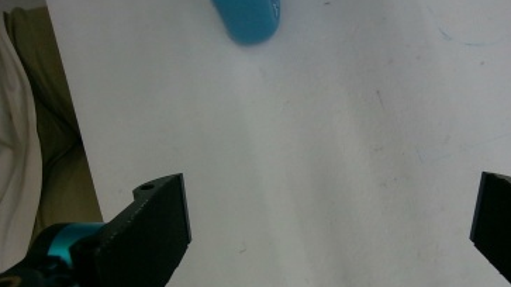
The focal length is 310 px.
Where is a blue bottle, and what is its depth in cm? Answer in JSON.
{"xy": [249, 14], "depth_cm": 20.2}
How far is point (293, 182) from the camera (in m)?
0.236
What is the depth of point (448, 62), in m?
0.237
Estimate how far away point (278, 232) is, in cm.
23.4
